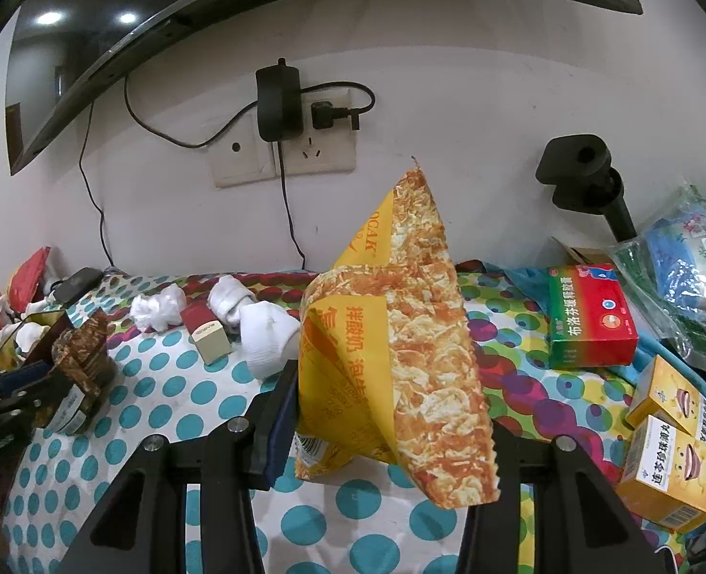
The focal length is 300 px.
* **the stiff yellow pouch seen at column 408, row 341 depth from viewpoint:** 2.9 inches
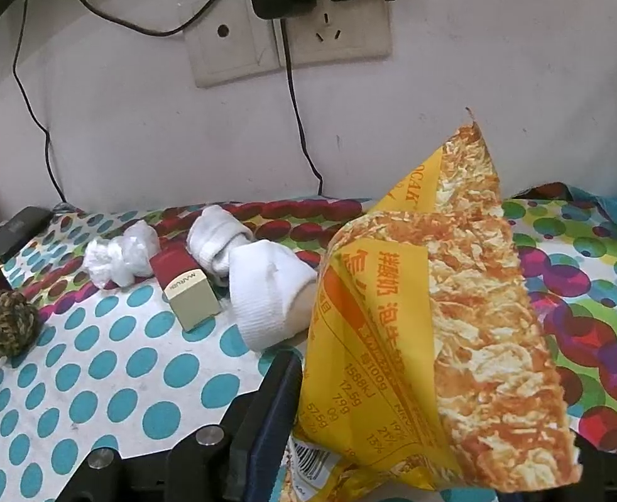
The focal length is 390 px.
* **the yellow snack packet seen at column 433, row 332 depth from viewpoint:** 2.6 inches
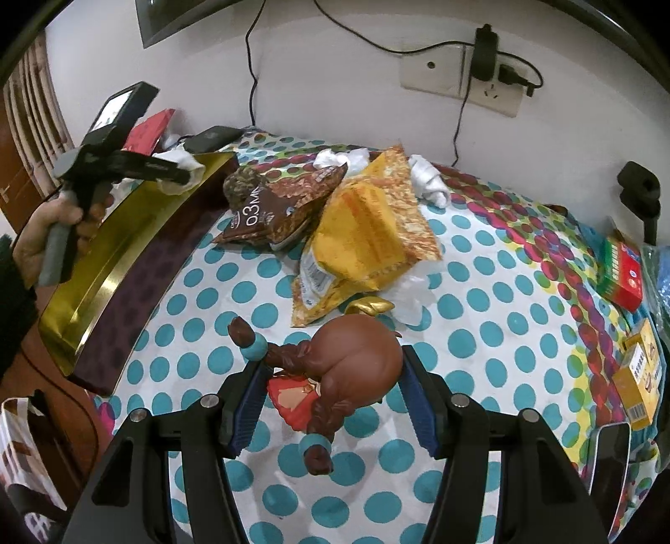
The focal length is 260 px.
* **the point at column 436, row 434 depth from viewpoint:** 2.5 inches
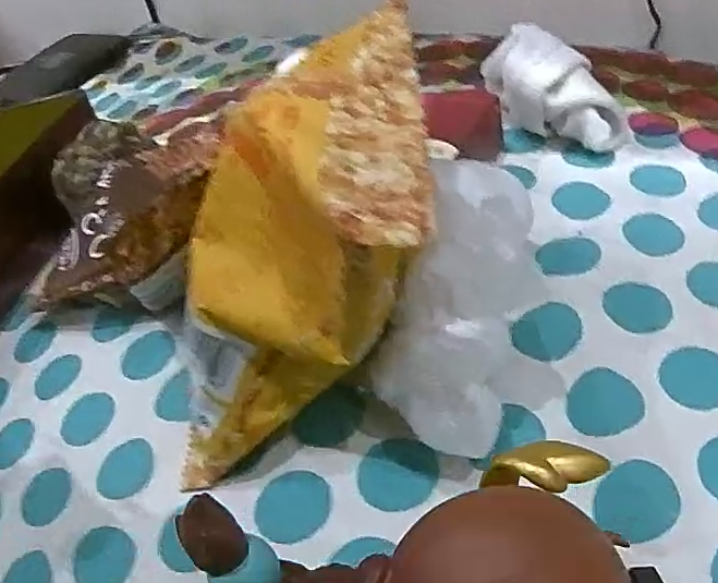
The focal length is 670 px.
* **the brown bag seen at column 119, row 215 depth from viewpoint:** 8.5 inches
